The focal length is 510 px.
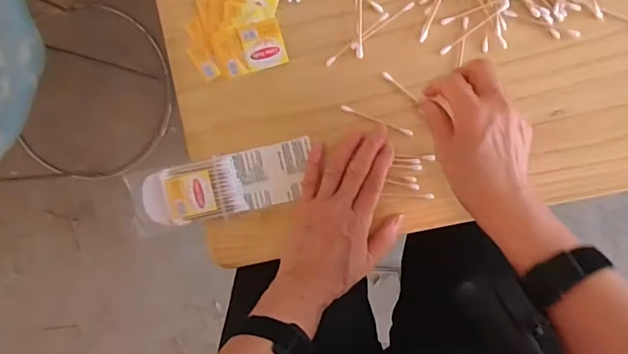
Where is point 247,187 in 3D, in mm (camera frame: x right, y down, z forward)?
(-64, 10, 484)

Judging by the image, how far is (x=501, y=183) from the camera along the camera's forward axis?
0.371 metres

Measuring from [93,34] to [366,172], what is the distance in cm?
77.1

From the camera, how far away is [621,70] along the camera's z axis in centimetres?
45.0

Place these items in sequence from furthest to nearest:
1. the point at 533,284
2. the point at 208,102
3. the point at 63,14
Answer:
the point at 63,14
the point at 208,102
the point at 533,284

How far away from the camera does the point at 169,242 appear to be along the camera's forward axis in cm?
98.6

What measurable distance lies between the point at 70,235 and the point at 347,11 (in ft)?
2.581

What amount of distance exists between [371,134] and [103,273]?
773 mm

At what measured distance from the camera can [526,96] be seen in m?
0.455

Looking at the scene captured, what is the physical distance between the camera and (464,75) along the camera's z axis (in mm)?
409

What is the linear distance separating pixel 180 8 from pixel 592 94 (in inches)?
15.15

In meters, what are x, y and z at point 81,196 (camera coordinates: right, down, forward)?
(-0.456, 0.039, 0.992)

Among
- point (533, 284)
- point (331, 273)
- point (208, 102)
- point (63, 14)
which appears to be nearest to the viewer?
point (533, 284)

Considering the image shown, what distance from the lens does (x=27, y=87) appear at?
588 millimetres

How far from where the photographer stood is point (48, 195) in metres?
0.963

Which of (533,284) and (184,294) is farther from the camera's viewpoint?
(184,294)

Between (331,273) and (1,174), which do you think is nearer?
(331,273)

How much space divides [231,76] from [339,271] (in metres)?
0.209

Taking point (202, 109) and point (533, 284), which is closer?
point (533, 284)

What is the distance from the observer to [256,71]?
47.9cm

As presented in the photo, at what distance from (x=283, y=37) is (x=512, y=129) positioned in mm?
222

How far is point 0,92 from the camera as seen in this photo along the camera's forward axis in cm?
57.0

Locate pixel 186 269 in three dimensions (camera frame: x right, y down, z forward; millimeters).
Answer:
(-254, 185, 1014)
